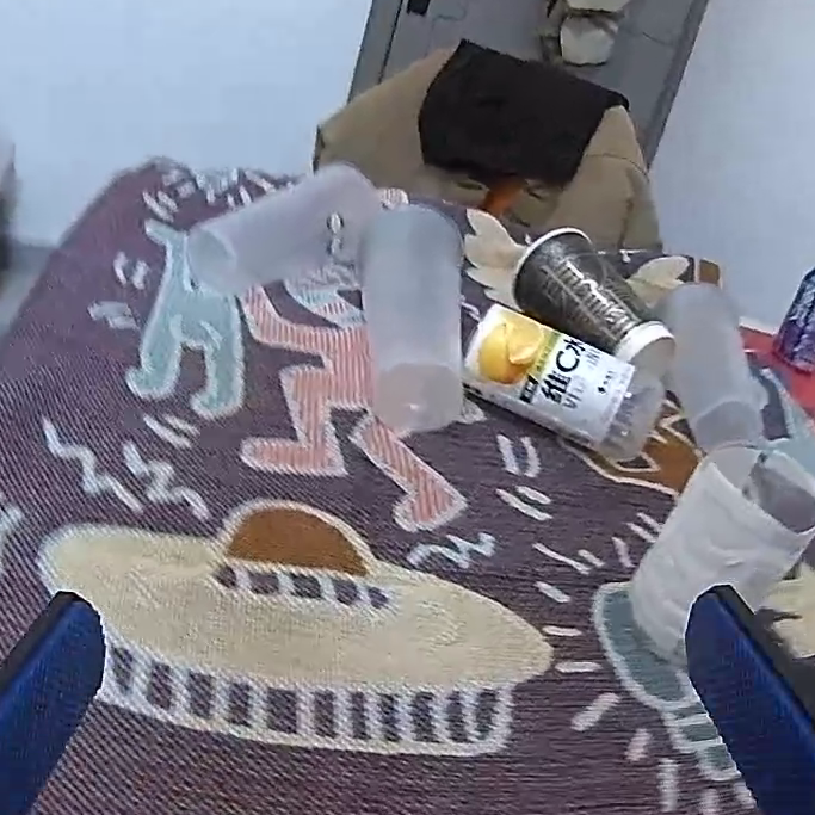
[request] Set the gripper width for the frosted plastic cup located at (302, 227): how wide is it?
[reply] 0.066 m
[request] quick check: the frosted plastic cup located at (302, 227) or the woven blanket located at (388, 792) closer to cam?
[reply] The woven blanket
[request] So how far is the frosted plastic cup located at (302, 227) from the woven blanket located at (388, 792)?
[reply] 0.417 m
